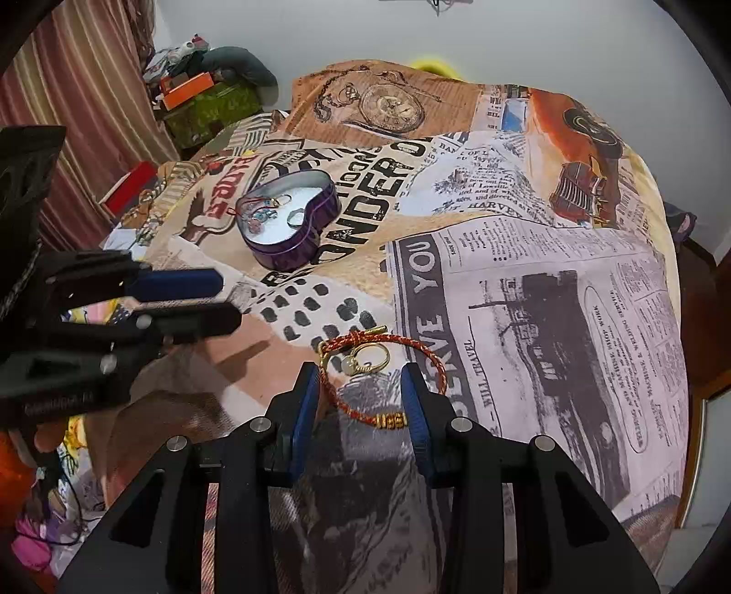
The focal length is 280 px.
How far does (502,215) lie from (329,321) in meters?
0.151

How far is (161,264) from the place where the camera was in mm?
261

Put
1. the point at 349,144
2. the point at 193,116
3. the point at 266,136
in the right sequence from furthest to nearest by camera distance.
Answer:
the point at 193,116, the point at 266,136, the point at 349,144

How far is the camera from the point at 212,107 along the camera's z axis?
1.095 m

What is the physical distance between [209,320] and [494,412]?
0.472ft

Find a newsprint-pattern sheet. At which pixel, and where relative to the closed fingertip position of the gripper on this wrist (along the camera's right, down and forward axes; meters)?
(526,283), offset (0.113, -0.049, 0.036)

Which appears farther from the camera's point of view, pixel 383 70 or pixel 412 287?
pixel 383 70

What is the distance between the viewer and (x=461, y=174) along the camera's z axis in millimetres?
254

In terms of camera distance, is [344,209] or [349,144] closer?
[344,209]

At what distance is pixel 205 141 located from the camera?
4.098 feet

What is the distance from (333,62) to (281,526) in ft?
5.401

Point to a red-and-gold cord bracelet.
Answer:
[389,366]

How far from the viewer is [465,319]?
0.158 metres

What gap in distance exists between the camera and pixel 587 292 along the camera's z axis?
6.42 inches

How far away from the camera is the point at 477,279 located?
16.8 centimetres

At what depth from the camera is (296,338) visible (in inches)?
6.16

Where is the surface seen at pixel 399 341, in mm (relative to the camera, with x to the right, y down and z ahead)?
(23, 21, 151)

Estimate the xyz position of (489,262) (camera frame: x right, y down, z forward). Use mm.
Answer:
(87, -26, 168)

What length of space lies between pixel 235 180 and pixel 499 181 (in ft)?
0.993
